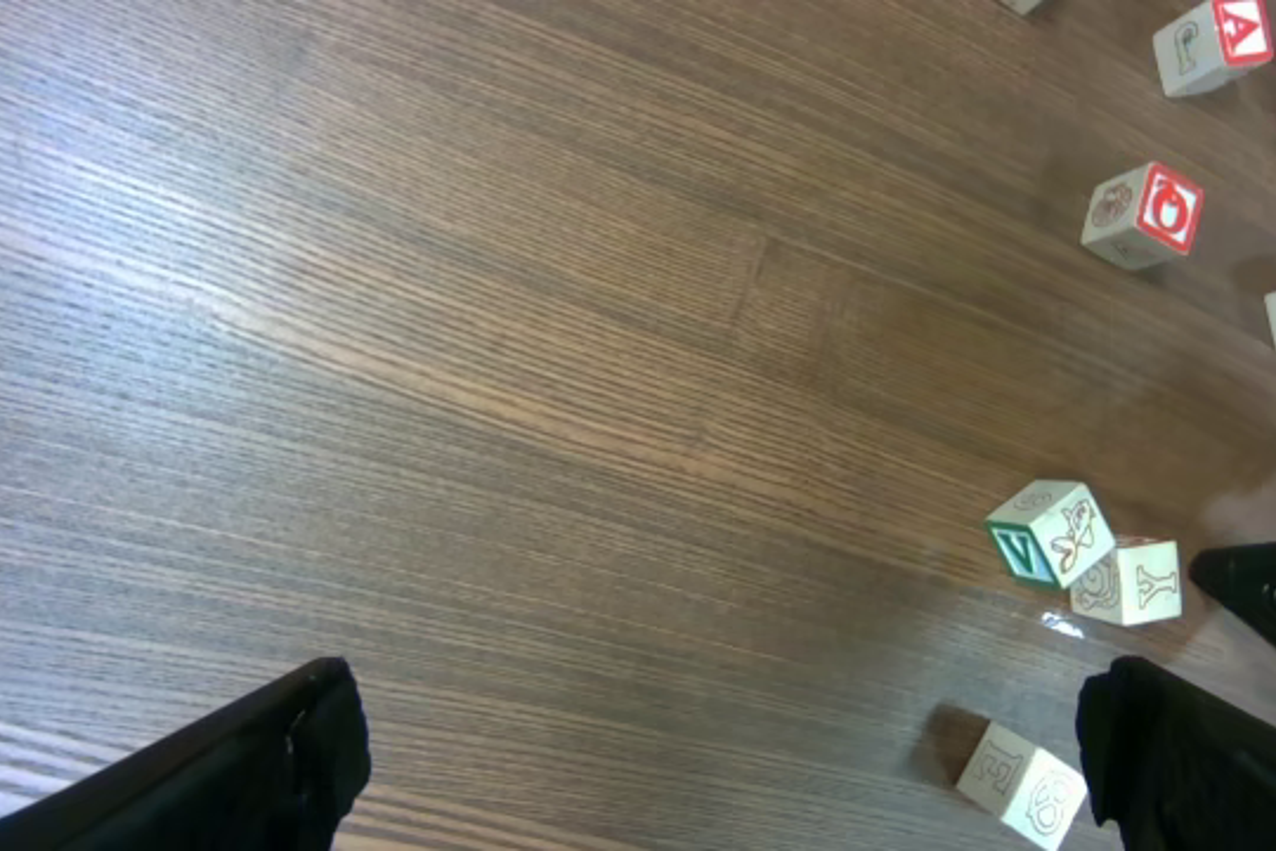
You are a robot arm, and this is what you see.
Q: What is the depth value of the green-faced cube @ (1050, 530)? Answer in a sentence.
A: The depth of the green-faced cube @ (1050, 530) is 28 centimeters.
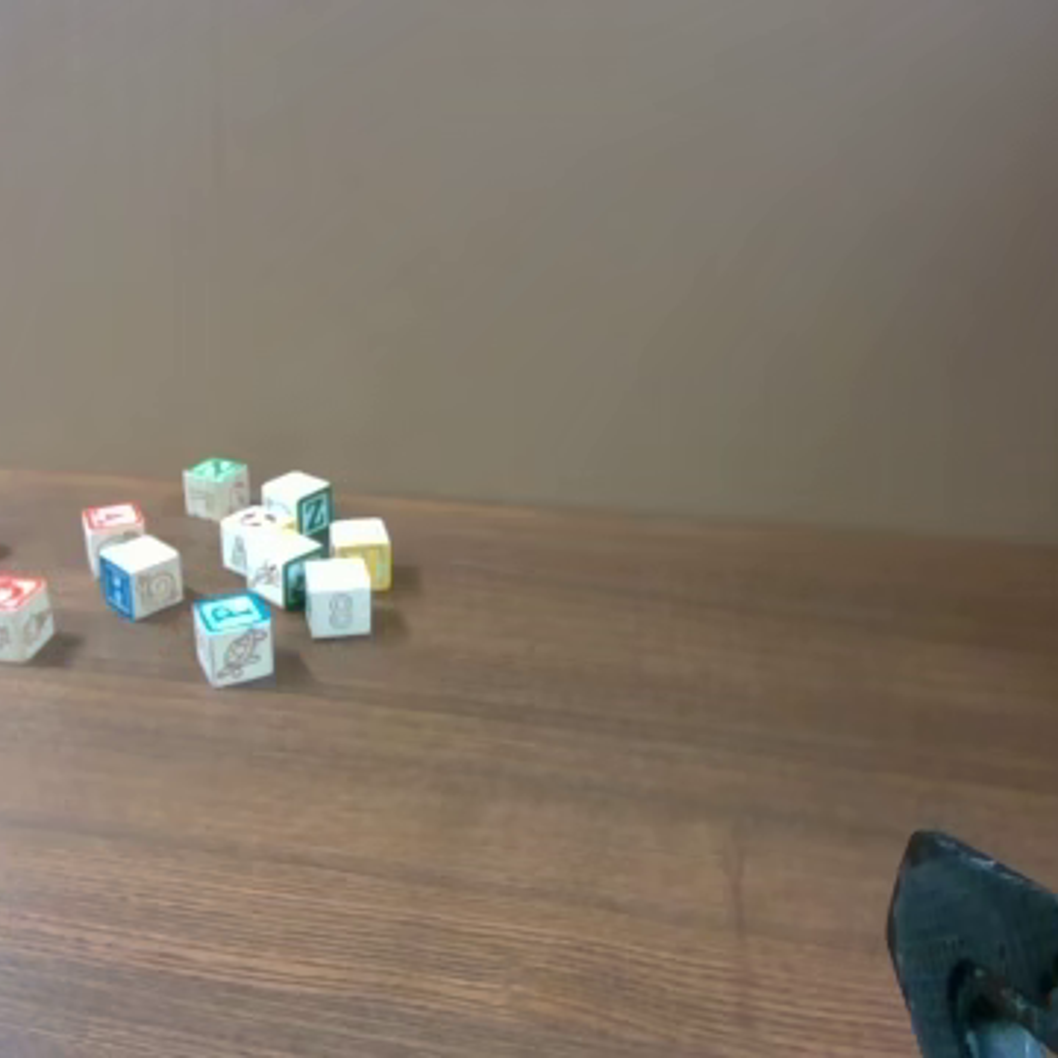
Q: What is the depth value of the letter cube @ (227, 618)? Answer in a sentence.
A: The depth of the letter cube @ (227, 618) is 43 centimeters.
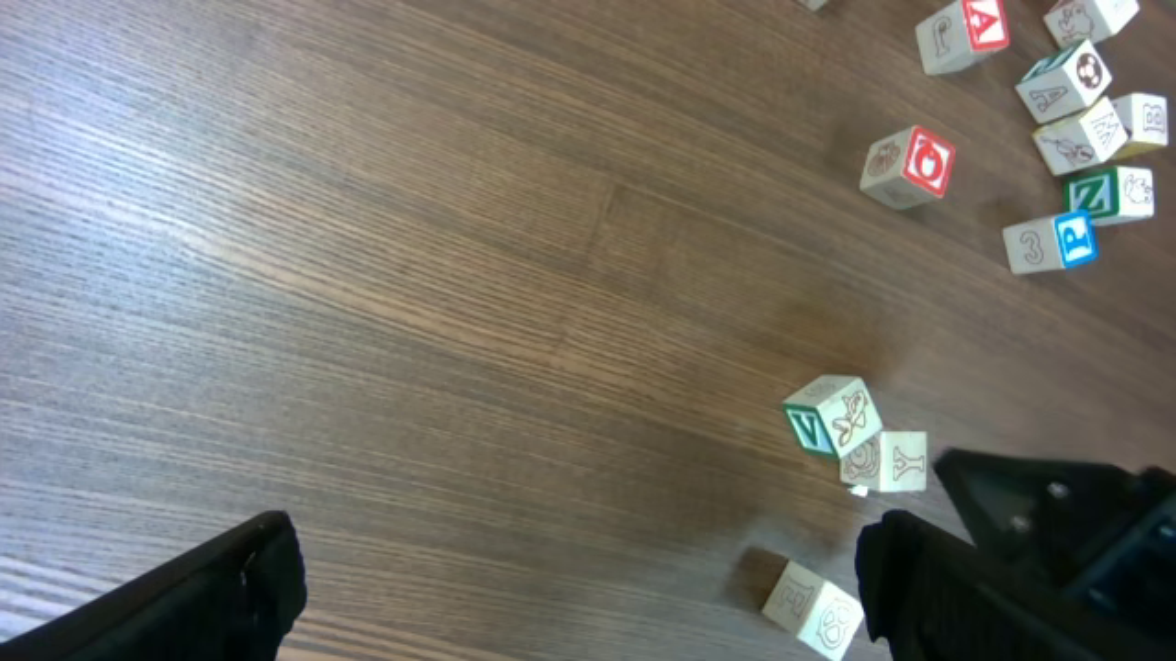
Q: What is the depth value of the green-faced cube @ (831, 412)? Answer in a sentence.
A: The depth of the green-faced cube @ (831, 412) is 28 centimeters.
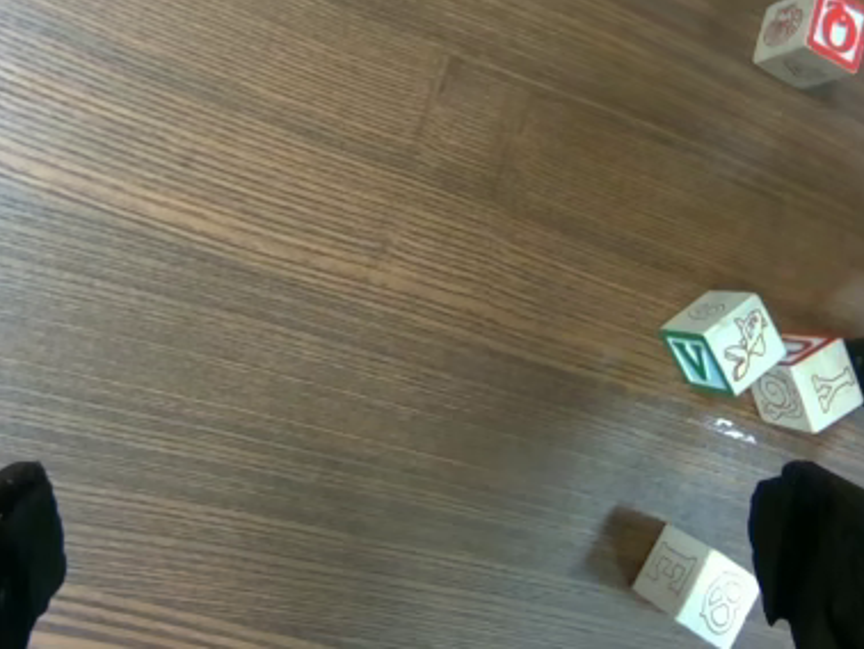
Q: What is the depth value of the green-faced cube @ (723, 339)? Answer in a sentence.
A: The depth of the green-faced cube @ (723, 339) is 28 centimeters.
